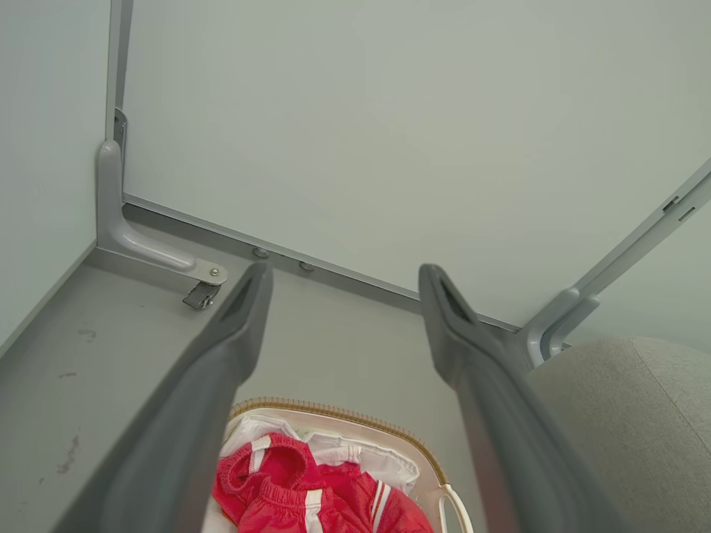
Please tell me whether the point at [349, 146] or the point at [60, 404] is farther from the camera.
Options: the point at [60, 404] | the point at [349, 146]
the point at [349, 146]
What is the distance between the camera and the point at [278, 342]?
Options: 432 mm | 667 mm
667 mm
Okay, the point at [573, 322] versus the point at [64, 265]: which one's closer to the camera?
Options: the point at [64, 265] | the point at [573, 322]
the point at [64, 265]
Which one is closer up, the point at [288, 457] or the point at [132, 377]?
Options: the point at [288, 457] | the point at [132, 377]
the point at [288, 457]
